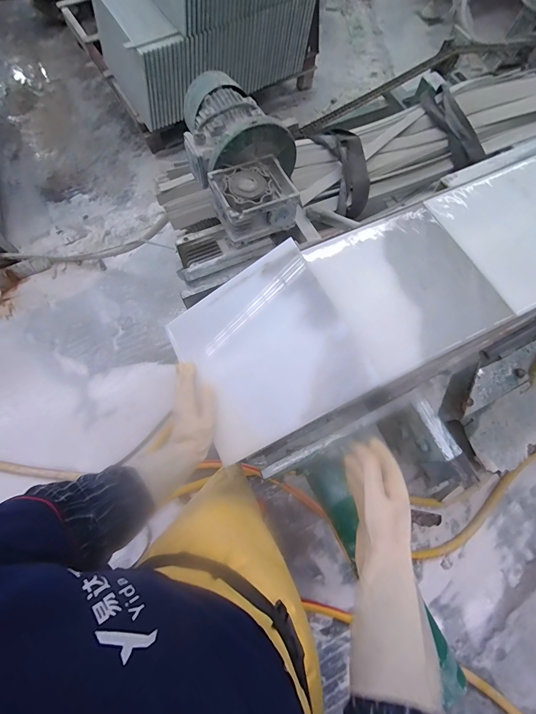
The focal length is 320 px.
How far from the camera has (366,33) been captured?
6.346 ft

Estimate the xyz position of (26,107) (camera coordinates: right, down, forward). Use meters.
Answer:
(-1.323, -1.369, 1.749)

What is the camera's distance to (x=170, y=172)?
102.4cm

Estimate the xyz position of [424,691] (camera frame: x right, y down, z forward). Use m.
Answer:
(0.132, 0.283, 0.270)

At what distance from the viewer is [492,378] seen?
864 millimetres

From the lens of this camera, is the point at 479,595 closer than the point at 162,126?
Yes

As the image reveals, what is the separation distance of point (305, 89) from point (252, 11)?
1.859 ft

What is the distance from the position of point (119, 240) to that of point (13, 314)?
0.573 meters

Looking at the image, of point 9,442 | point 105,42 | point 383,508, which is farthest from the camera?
point 105,42

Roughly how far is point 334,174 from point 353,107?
0.585m

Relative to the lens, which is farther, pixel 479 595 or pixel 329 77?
pixel 329 77

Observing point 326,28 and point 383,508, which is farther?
point 326,28

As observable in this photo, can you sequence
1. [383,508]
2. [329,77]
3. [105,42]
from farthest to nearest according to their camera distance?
[329,77], [105,42], [383,508]

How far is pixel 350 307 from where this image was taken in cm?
57.7

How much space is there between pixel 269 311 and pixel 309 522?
895mm

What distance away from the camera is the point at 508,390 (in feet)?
2.999

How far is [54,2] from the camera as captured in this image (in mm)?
1710

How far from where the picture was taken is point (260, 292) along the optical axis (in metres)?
0.592

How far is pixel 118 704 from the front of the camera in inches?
6.55

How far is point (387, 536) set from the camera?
37.7 centimetres

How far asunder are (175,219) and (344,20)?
201.1cm

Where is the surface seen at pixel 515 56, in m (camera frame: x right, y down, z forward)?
(1.181, -1.433, 1.522)

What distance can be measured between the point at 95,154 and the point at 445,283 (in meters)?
1.863
